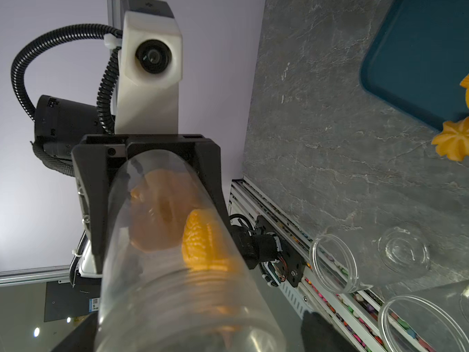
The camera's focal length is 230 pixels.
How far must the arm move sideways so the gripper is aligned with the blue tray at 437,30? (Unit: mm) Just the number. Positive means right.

263

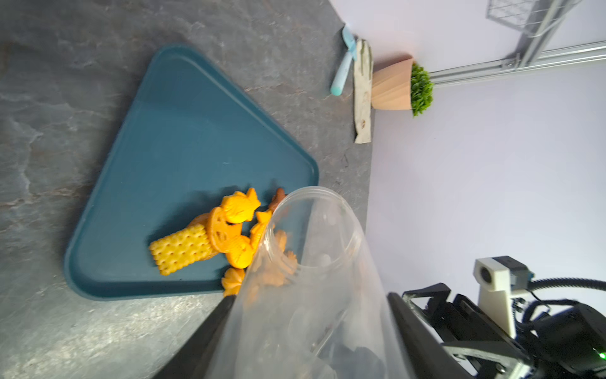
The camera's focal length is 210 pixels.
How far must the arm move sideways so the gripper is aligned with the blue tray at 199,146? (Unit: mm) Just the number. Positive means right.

-114

